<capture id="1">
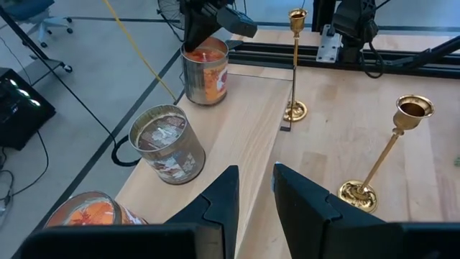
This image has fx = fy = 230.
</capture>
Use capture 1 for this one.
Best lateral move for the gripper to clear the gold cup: left.
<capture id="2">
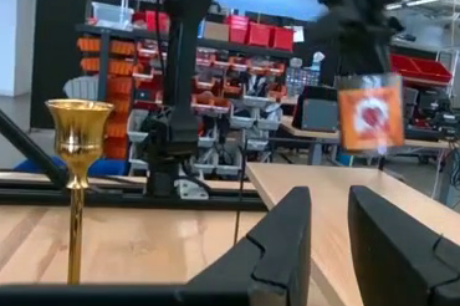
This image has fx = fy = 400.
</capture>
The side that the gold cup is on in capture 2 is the left.
